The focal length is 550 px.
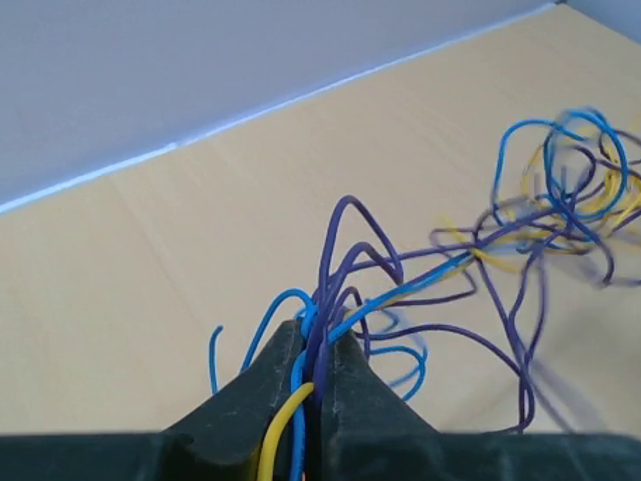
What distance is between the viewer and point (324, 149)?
515 mm

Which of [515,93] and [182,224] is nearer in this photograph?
[182,224]

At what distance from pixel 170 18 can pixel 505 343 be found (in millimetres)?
357

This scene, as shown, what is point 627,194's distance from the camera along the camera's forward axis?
476 mm

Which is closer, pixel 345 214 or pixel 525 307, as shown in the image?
pixel 525 307

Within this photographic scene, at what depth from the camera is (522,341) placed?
0.379 meters

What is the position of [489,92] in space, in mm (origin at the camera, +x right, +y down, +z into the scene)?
(177, -155, 578)

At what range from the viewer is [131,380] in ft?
1.179

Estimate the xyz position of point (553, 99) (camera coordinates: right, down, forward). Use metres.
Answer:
(0.242, -0.147, 0.571)

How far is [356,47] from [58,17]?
11.23 inches

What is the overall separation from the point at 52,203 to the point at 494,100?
430mm

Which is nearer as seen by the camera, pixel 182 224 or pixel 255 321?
pixel 255 321

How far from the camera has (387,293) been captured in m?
0.390

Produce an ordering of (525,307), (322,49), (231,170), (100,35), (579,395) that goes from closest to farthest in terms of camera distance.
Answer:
(579,395), (525,307), (100,35), (231,170), (322,49)

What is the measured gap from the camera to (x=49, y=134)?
0.452 metres

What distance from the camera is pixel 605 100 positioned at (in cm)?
57.0

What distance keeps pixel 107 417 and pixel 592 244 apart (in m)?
0.383

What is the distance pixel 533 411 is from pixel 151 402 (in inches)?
9.68

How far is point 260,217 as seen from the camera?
1.502 ft

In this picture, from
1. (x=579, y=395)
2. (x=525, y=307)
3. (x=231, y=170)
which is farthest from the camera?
(x=231, y=170)

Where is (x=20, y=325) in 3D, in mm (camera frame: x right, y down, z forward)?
(-211, 60, 388)

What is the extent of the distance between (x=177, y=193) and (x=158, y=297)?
10.9cm

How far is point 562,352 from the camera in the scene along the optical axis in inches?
14.65
